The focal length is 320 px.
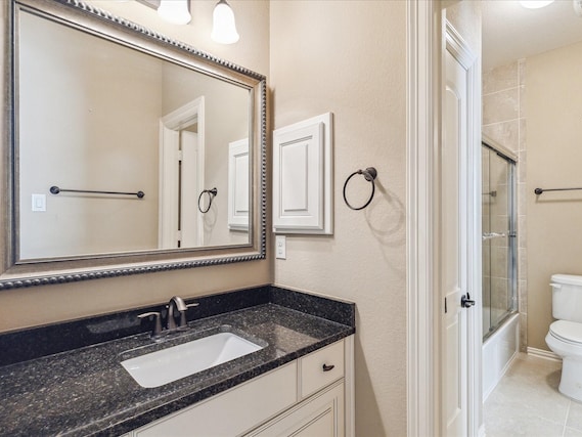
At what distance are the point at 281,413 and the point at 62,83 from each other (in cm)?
134

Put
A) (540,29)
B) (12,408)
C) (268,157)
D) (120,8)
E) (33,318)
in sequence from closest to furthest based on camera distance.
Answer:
(12,408) < (33,318) < (120,8) < (268,157) < (540,29)

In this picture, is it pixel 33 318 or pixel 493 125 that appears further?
pixel 493 125

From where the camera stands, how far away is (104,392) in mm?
813

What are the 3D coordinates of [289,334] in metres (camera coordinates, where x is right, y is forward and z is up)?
(0.00, 1.23, -0.45)

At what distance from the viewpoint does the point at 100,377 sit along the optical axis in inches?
35.3

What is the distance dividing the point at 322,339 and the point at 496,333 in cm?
190

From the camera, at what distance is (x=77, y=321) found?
108 cm

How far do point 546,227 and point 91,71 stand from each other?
11.1 feet

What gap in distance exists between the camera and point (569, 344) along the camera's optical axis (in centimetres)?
217

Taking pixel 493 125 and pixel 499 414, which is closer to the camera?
pixel 499 414

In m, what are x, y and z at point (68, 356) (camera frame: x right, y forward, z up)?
(-0.72, 1.03, -0.45)

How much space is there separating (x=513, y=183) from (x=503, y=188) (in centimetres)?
22

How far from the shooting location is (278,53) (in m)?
1.64

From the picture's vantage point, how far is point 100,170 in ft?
3.84

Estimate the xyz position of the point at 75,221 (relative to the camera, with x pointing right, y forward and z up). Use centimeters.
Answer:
(-75, 110, -1)

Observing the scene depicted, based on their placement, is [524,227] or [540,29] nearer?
[540,29]

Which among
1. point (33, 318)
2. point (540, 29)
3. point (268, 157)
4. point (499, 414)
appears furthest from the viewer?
point (540, 29)

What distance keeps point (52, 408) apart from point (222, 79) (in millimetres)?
1360

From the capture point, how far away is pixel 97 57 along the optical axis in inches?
45.8

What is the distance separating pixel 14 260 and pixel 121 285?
32cm

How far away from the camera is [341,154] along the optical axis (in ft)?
4.45

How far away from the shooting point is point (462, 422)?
5.25ft
